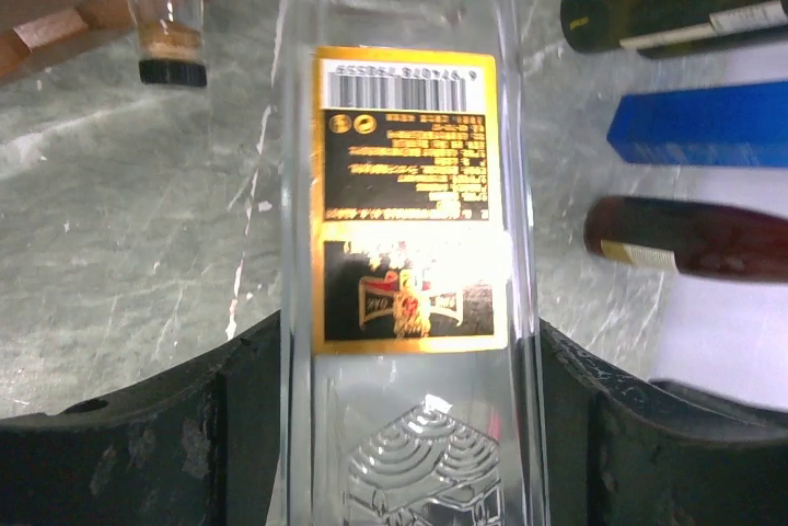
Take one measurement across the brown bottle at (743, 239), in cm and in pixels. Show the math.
Actual span ≈ 6.1 cm
Opposite edges: (738, 280), (747, 211)
Span in the image = √((747 - 738)² + (280 - 211)²) = 70 px
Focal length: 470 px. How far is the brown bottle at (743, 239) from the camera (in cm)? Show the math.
Depth = focal length · actual span / span in the image = 470 · 6.1 / 70 = 41.0 cm
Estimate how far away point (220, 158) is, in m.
0.29
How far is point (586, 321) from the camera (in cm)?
56.0
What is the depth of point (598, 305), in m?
0.57
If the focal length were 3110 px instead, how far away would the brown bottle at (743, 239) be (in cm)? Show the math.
Depth = focal length · actual span / span in the image = 3110 · 6.1 / 70 = 271.0 cm
